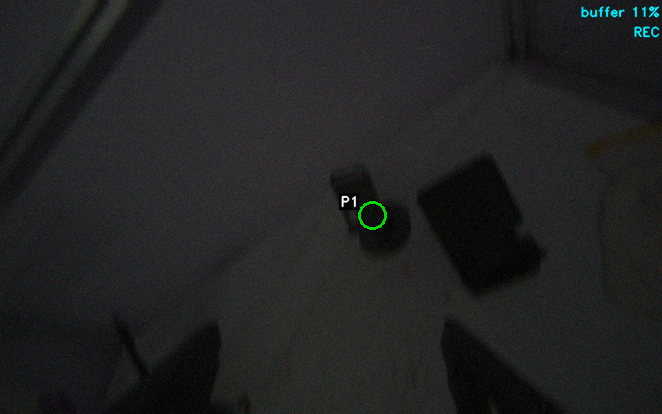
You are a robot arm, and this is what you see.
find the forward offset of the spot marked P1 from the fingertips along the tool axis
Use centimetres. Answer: 20.3 cm
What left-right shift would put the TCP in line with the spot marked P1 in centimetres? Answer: right: 6.3 cm
